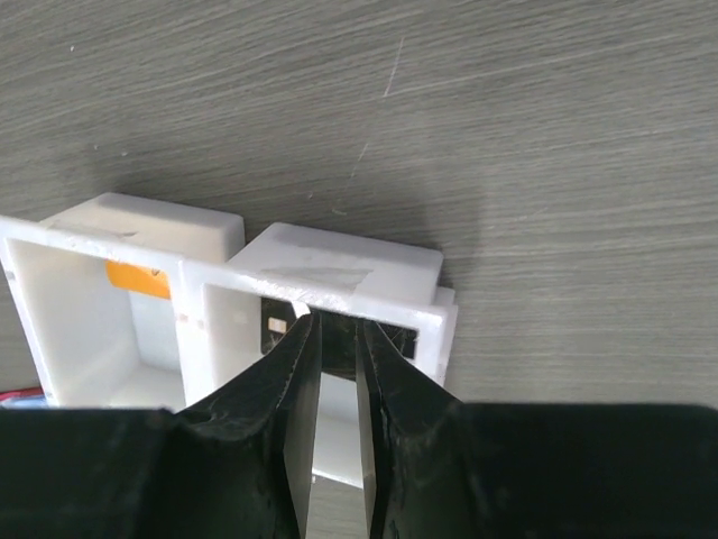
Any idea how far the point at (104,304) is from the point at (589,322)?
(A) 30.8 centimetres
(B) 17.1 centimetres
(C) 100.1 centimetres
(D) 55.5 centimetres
(A) 30.8 centimetres
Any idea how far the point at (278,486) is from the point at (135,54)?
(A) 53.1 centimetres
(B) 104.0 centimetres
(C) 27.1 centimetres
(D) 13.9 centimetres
(C) 27.1 centimetres
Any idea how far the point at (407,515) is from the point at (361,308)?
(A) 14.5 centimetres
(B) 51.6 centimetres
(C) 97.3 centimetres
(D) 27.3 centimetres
(A) 14.5 centimetres
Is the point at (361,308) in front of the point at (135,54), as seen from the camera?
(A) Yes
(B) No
(A) Yes
